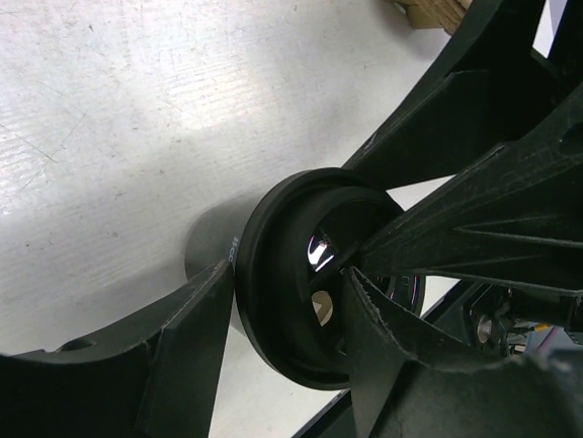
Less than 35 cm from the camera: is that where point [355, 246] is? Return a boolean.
True
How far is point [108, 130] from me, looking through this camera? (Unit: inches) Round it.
About 8 in
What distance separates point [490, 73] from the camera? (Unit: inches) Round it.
About 6 in
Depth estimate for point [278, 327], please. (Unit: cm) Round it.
About 14 cm
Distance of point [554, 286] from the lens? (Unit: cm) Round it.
About 14 cm
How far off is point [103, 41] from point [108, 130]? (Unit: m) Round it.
About 0.04 m
